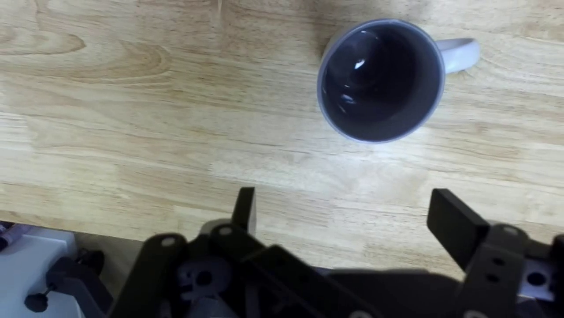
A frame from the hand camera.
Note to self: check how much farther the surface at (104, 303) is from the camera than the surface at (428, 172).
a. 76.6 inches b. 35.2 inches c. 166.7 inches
b.
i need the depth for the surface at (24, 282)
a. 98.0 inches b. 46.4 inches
b.
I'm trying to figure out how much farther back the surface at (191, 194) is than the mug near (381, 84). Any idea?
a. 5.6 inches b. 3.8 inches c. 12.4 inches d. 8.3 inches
b.
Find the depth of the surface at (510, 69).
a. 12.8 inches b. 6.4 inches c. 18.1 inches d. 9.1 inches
a.
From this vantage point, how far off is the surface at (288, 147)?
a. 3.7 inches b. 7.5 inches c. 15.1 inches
c.
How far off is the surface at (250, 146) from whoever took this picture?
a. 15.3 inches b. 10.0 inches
a.
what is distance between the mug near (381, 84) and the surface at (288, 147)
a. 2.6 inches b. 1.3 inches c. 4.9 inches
c.
